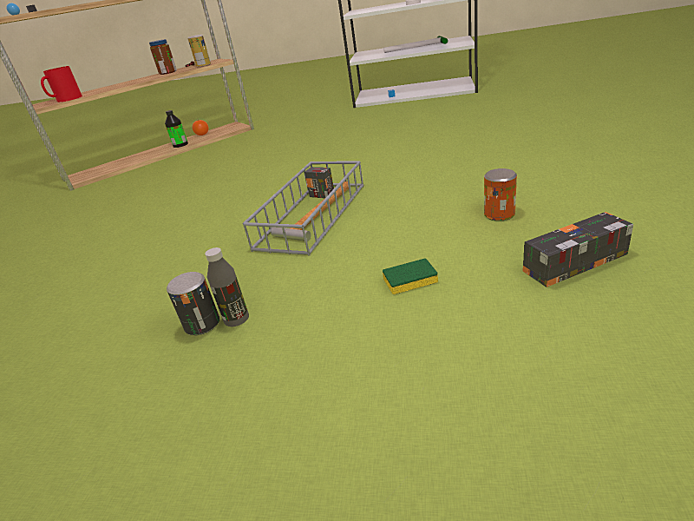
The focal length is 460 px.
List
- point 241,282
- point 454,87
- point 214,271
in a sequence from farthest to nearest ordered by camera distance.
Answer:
1. point 454,87
2. point 241,282
3. point 214,271

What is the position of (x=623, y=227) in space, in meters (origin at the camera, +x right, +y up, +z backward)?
(0.537, 0.065, -0.899)

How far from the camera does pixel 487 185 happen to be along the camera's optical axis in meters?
1.104

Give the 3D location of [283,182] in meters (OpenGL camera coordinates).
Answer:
(-0.217, 0.265, -1.578)

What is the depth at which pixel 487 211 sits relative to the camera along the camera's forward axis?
1.137 metres

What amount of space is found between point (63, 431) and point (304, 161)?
1211 mm

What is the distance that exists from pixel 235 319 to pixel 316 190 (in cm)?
59.9

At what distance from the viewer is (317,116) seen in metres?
2.264

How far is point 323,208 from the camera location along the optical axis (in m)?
1.317

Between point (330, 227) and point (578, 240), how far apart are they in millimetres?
598

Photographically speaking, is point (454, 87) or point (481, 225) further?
point (454, 87)

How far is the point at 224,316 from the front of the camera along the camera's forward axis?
92.8cm

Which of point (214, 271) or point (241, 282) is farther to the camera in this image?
point (241, 282)

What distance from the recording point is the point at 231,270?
89.3cm

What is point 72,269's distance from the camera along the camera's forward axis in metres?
1.264

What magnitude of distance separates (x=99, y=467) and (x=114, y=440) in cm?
4.7

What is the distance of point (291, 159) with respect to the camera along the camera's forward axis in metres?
1.776

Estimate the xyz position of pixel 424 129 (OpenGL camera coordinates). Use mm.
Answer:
(307, 517, -1833)

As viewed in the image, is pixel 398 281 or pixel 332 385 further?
pixel 398 281

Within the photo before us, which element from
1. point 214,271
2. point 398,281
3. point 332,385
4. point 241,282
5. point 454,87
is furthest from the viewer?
point 454,87

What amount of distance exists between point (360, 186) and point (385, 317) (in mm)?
634

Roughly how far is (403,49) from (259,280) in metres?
1.677

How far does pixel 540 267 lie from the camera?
886 mm
